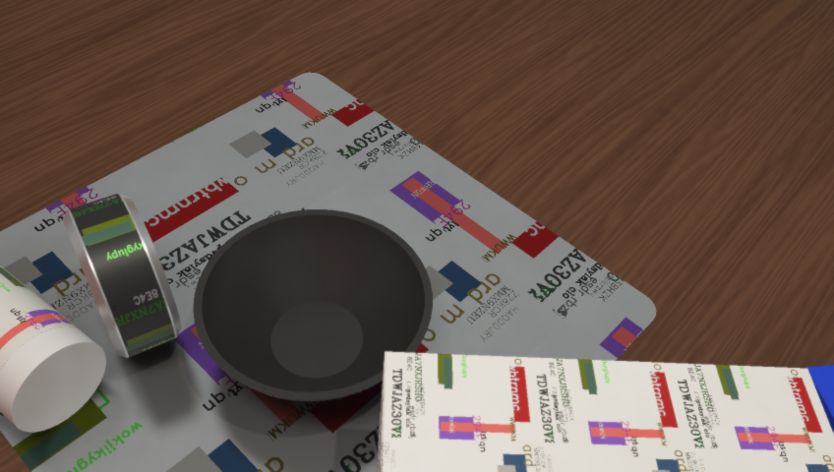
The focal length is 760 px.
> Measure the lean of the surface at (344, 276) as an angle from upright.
42°.
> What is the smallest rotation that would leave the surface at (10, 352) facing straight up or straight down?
18°.
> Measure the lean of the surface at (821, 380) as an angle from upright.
89°.
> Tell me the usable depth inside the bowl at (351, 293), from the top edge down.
4 cm.
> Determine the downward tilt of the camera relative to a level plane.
48°.
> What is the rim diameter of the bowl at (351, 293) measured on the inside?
12 cm.
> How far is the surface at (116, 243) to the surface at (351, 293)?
14 cm.
